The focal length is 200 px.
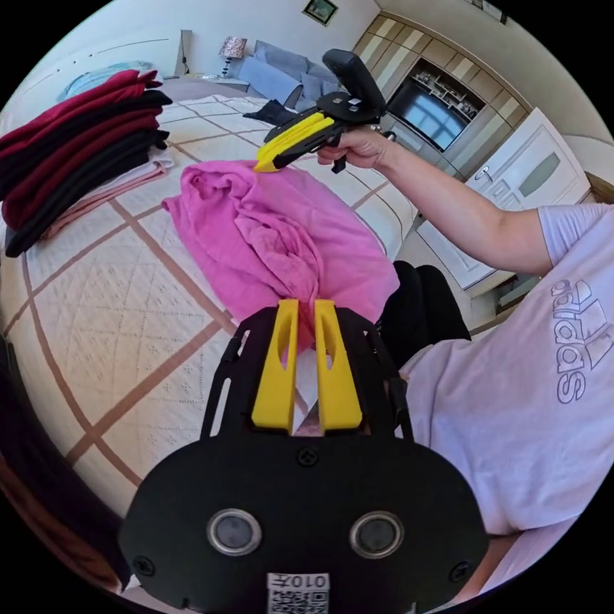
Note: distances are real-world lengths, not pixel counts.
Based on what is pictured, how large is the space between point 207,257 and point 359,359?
18.6cm

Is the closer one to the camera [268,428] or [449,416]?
[268,428]

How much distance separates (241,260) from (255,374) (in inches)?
5.67

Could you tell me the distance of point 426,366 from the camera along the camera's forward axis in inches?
11.78

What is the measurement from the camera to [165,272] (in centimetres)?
18.2

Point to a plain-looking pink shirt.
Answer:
(267, 233)

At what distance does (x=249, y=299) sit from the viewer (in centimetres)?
19.2

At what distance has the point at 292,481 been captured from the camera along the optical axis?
0.134ft

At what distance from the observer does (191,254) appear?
0.655 ft

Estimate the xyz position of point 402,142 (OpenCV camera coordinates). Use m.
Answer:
(1.620, -2.702, 2.403)

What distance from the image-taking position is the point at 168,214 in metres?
0.213

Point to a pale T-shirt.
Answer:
(545, 383)

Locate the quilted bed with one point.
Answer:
(98, 297)

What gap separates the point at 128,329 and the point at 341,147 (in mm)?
320

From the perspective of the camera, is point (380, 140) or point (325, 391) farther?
point (380, 140)

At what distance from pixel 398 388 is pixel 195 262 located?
225 mm

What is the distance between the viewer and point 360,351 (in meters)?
0.087

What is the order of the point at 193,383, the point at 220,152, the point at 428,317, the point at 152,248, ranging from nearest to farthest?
1. the point at 193,383
2. the point at 152,248
3. the point at 220,152
4. the point at 428,317

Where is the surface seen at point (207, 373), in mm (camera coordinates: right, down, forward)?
(-93, 63, 167)

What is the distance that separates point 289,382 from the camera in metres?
0.074
